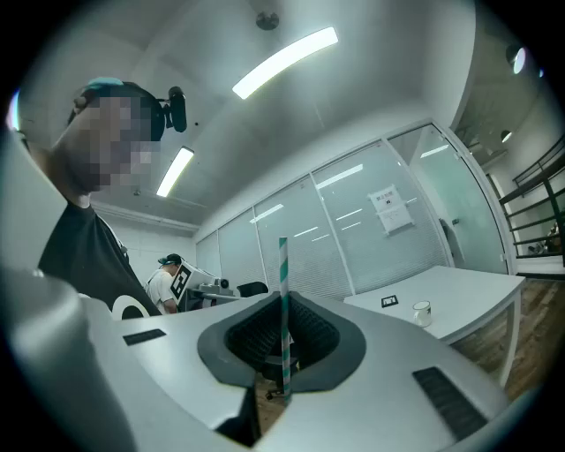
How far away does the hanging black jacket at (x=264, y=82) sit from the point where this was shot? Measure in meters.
no hanging black jacket in this image

